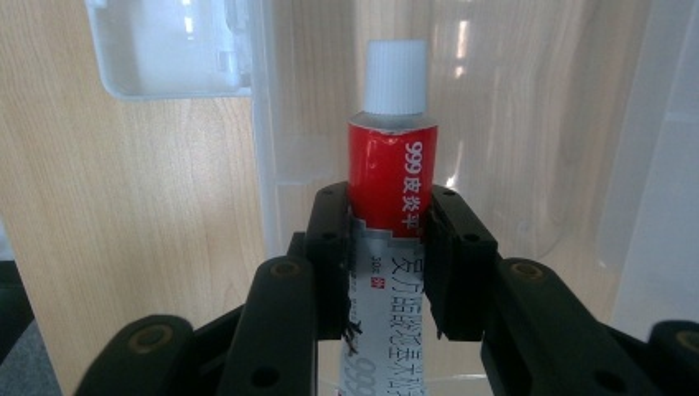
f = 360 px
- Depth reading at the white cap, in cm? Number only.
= 8.3
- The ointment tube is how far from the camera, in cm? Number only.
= 8.6
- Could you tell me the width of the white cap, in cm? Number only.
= 1.4
